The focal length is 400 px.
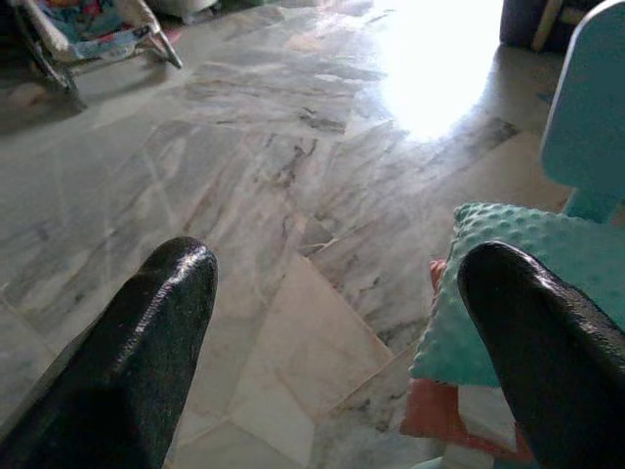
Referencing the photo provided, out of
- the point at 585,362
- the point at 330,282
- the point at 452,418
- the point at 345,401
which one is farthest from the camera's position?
the point at 330,282

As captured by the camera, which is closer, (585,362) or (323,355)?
(585,362)

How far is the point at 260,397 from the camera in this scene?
79.1 cm

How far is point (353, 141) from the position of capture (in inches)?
51.73

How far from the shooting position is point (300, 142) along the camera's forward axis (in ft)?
4.330

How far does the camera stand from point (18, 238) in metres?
1.075

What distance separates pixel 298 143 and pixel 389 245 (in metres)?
0.505

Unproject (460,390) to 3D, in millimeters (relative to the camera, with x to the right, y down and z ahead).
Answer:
(142, 153, 386)

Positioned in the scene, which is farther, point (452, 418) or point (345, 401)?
point (345, 401)

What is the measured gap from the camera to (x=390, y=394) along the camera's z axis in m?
0.790

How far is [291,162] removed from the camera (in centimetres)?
124.9

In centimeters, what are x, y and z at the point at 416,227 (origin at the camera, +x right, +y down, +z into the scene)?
(27.2, -1.8, 106.4)

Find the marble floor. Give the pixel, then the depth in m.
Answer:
(293,194), 1.157 m

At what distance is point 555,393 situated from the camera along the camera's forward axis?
0.227ft

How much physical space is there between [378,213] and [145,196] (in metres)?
0.681

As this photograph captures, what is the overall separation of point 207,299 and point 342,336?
804mm

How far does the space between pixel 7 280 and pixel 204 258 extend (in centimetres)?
116.2

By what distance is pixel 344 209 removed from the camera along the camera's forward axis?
3.654 ft
